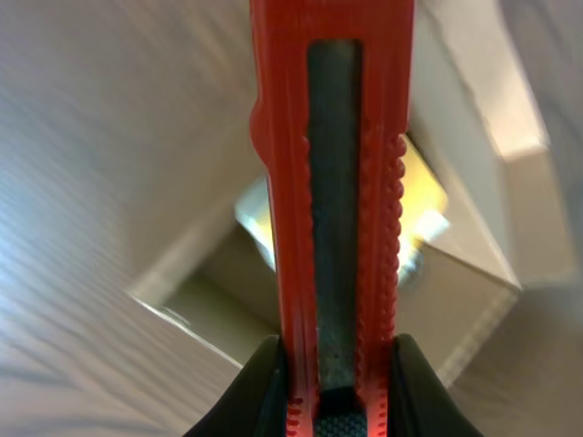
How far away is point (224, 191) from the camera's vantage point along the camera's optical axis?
25.4 cm

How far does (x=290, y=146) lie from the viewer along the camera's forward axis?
0.200 feet

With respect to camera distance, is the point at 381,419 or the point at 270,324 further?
the point at 270,324

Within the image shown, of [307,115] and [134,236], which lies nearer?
[307,115]

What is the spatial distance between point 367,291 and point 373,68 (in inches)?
1.56

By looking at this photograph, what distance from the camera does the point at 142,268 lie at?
0.815ft

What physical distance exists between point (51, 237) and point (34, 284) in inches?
1.11

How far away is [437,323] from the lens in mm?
263

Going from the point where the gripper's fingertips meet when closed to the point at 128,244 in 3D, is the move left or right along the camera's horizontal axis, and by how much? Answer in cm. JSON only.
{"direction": "left", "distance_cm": 10.3}

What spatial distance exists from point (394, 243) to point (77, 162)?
19.9 cm

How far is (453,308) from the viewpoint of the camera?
10.33 inches

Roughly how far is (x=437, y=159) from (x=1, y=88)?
0.21 meters

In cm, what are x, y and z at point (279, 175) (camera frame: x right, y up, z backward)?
(-0.2, 0.7, -6.3)

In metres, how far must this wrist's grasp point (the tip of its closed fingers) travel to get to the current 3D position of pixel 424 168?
0.13

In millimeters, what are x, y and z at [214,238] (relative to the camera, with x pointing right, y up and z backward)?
(-49, -13, -260)

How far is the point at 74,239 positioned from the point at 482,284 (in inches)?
10.01

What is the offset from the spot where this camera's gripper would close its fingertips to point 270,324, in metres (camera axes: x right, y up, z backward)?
(-0.023, -0.045, -0.200)

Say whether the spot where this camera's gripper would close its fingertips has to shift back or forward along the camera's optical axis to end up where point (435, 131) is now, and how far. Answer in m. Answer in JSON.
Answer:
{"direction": "forward", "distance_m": 0.096}

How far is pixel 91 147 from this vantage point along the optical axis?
0.22 metres

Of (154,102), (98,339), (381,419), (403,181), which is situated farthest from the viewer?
(98,339)

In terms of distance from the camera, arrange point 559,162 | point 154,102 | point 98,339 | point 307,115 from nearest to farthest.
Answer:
point 307,115, point 154,102, point 98,339, point 559,162

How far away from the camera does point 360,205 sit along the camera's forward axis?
6.8 centimetres

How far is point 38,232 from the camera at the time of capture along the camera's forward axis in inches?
8.66

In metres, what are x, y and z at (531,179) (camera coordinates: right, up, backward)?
(0.189, 0.031, -0.293)

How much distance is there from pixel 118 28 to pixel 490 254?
0.25 m

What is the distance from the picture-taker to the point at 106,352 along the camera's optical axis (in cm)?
25.5

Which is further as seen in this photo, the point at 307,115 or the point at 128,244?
the point at 128,244
